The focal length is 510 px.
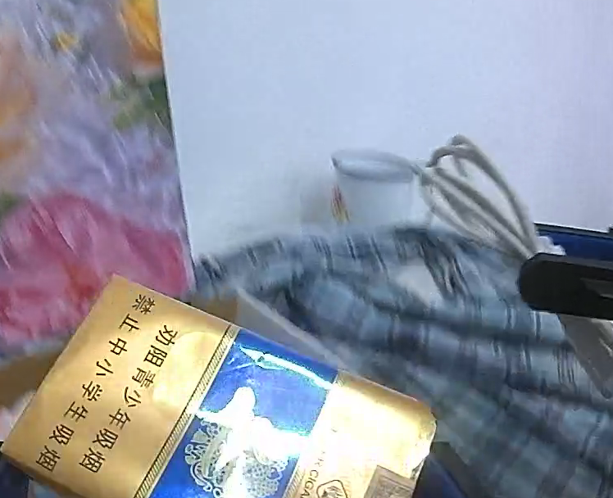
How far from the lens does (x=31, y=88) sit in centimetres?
35.2

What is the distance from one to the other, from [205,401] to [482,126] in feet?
3.079

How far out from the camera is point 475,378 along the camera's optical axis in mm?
380

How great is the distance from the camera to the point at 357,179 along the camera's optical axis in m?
0.576

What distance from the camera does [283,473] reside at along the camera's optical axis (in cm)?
9.5

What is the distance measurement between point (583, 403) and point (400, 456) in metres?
0.331

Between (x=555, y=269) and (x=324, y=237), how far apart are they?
390 mm

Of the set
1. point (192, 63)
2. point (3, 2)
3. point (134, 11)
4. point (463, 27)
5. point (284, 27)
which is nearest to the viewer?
point (3, 2)

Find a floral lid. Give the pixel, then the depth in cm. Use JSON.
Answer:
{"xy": [7, 195], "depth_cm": 35.0}

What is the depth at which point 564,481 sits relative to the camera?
0.960 ft

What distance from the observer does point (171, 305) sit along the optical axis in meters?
0.112

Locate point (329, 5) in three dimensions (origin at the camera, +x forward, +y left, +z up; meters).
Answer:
(0.604, -0.041, 0.317)

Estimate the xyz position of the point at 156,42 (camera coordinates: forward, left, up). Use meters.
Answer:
(0.413, 0.127, 0.189)

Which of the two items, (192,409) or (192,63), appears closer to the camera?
(192,409)

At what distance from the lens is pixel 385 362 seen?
0.392 metres

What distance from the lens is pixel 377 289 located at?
44.2cm

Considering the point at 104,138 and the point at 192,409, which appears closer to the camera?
the point at 192,409

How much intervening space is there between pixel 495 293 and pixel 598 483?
0.257 metres

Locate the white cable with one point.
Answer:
(474, 195)
